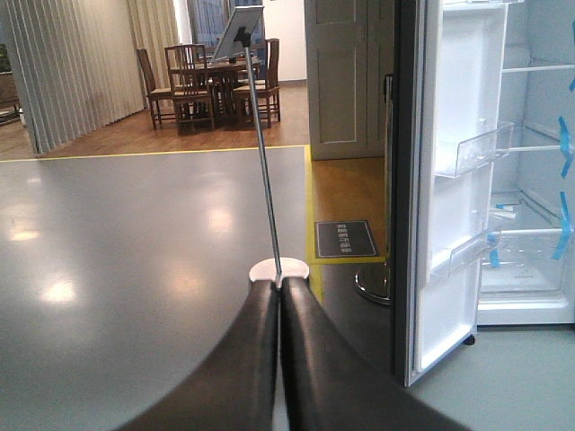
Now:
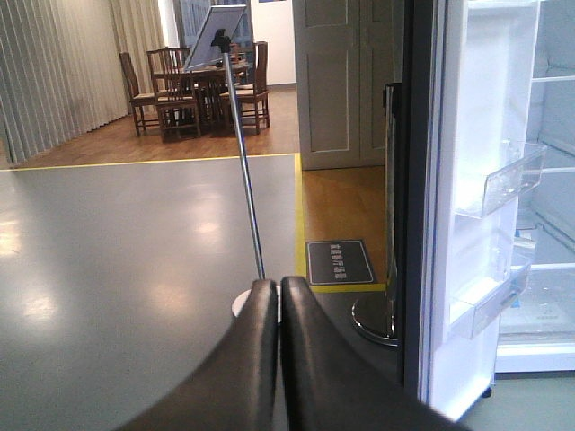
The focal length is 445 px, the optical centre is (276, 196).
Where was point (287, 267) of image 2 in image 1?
[297, 243]
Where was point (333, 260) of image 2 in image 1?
[340, 238]
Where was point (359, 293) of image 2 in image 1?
[363, 264]
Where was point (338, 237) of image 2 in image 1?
[345, 218]
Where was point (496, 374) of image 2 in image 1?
[478, 327]
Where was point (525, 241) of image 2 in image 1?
[506, 212]
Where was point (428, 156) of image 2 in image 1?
[413, 128]
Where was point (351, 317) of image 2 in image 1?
[355, 283]
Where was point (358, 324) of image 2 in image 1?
[362, 288]
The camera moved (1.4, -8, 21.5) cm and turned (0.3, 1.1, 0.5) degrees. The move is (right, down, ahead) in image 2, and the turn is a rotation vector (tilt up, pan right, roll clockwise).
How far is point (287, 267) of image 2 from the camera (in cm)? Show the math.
Same point in image 1: (297, 243)
Lens distortion: small
With the camera's turn undone = (297, 243) rotated by (-0.3, -1.1, -0.5) degrees = (289, 245)
Shift in y = 245 - 267 = -22 px
Pixels from centre = 245 - 196 = 49 px
Depth = (focal length * move down - pixels from centre * move ahead) / shift = (445 * (-8) - 49 * 21.5) / (-22) = (-3560 - 1053.5) / (-22) = -4613.5 / (-22) = 209.7 cm
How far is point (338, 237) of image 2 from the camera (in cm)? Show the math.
Same point in image 1: (345, 218)
Lens distortion: small
With the camera's turn undone = (345, 218) rotated by (-0.3, -1.1, -0.5) degrees = (336, 220)
Shift in y = 220 - 237 = -17 px
Pixels from centre = 220 - 196 = 24 px
Depth = (focal length * move down - pixels from centre * move ahead) / shift = (445 * (-8) - 24 * 21.5) / (-17) = (-3560 - 516) / (-17) = -4076 / (-17) = 239.8 cm
